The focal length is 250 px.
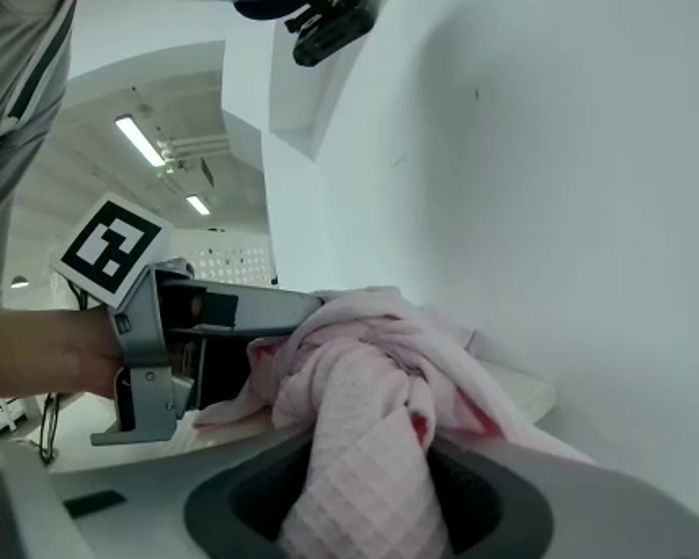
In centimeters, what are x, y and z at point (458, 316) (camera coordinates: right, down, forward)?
(13.5, 4.4, 28.8)

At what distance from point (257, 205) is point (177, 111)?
3266mm

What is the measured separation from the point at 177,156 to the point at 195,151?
23.0 cm

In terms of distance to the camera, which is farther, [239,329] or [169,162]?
[169,162]

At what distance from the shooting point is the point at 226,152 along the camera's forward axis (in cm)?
293.5

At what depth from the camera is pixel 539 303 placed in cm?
17.8

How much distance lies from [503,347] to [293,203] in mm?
841

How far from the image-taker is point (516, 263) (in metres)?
0.197

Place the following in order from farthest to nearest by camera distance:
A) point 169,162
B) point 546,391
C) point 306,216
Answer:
point 169,162 > point 306,216 > point 546,391

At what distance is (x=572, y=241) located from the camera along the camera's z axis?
14.4 centimetres

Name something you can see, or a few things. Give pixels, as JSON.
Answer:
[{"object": "garment", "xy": [371, 381]}]

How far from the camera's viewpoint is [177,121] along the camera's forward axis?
8.483ft

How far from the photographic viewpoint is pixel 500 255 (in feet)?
0.702

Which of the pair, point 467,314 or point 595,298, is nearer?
point 595,298

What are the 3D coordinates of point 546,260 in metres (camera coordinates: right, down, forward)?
(0.159, -0.019, 0.168)

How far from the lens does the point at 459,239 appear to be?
0.872 feet

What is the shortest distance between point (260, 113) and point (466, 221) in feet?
3.188

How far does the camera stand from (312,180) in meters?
0.914
